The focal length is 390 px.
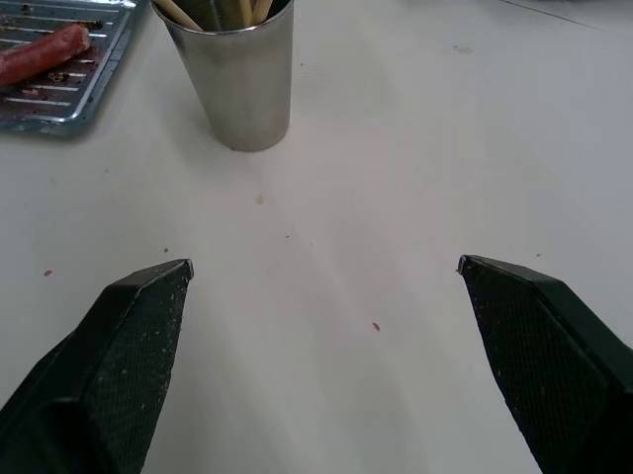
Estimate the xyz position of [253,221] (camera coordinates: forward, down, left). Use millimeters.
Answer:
(222, -9, 32)

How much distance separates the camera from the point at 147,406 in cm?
7.2

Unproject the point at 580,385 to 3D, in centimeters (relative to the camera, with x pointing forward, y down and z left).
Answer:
(6.1, 2.3, -4.2)

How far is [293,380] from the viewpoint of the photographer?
180 mm

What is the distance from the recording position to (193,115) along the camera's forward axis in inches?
10.05

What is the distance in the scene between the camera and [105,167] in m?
0.238

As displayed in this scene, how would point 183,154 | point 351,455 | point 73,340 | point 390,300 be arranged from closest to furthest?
point 73,340, point 351,455, point 390,300, point 183,154

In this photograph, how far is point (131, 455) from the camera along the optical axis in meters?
0.065

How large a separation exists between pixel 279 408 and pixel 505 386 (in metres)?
0.118

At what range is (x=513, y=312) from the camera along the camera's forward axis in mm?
78

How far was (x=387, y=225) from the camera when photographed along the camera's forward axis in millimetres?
218

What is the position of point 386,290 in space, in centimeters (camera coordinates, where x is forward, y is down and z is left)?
(20.0, 2.8, -3.9)

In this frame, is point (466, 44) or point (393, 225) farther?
point (466, 44)

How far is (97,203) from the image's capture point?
22.6 centimetres

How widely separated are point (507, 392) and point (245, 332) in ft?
0.439

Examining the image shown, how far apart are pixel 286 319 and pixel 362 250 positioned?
55 mm

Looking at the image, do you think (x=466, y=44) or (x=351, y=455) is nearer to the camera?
(x=351, y=455)

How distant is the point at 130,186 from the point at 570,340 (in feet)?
0.756

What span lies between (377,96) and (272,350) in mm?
177

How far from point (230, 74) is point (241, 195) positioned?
6.8 centimetres

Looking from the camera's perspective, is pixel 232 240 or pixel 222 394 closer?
pixel 222 394

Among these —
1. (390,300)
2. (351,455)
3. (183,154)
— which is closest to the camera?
(351,455)

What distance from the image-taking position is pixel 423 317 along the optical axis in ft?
0.624
